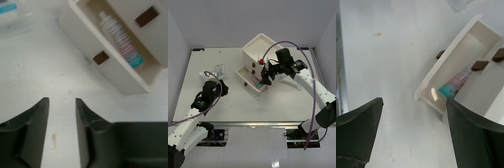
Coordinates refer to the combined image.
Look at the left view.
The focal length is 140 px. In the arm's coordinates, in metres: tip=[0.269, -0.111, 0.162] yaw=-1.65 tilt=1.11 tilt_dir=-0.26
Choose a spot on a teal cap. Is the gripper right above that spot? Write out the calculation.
Teal cap: at (136, 62)
Going straight down, the gripper lands at: (39, 106)
Error right in the image ≈ 0.214 m
Error up in the image ≈ 0.105 m
Image right, in the arm's axes = (cos(yaw), sin(yaw)) = (cos(-1.65), sin(-1.65)) = (-0.079, -0.997)
Image up, in the arm's axes = (-sin(yaw), cos(yaw)) = (0.997, -0.079)
Move = error right × image right + error up × image up = 0.214 × (-0.079, -0.997) + 0.105 × (0.997, -0.079) = (0.088, -0.222) m
Goal = tip + move = (0.269, -0.111) + (0.088, -0.222) = (0.357, -0.333) m
Length of the move = √(0.088² + (-0.222)²) = 0.239 m
Lined up (within 0.02 m)? 0.239 ≥ 0.02, so no
